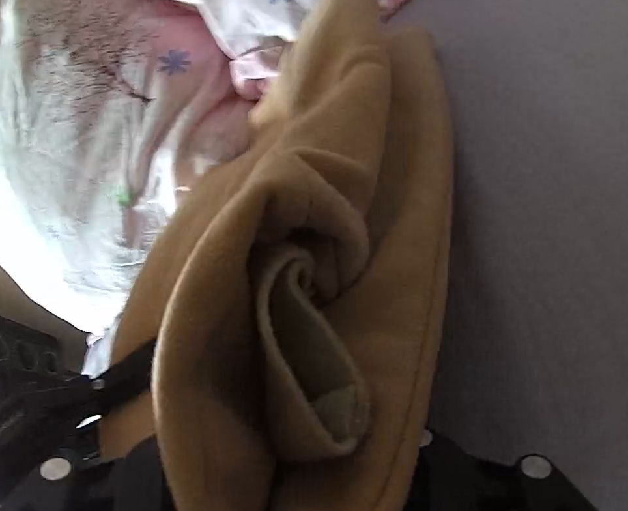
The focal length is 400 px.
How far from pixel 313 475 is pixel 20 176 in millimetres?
407

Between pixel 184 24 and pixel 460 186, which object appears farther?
pixel 184 24

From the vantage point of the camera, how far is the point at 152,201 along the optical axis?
349 millimetres

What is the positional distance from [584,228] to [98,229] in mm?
400

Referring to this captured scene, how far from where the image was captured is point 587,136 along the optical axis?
0.326 ft

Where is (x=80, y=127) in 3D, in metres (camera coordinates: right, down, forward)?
(-0.204, -0.115, 0.296)

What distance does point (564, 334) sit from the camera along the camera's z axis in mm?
88

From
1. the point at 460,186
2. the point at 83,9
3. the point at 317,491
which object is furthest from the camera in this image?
the point at 83,9

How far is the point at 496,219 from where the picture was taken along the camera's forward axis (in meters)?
0.120

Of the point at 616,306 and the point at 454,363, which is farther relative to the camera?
the point at 454,363

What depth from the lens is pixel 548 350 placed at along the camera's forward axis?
3.54 inches

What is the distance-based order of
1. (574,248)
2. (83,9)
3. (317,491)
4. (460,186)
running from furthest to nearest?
(83,9), (460,186), (574,248), (317,491)

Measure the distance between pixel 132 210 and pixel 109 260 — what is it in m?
0.081

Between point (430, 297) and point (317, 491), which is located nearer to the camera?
point (317, 491)

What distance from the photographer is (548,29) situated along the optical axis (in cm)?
12.3

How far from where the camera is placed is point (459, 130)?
147 mm

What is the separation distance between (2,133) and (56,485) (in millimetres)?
385

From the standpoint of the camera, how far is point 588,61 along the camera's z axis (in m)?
0.104

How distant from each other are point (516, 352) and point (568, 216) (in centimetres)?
4.2

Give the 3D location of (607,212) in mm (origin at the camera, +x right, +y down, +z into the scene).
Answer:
(81, -12, 88)

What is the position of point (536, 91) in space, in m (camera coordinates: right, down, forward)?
(0.082, -0.060, 0.121)

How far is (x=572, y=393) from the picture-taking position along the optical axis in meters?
0.080

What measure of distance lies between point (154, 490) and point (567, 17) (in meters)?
0.202
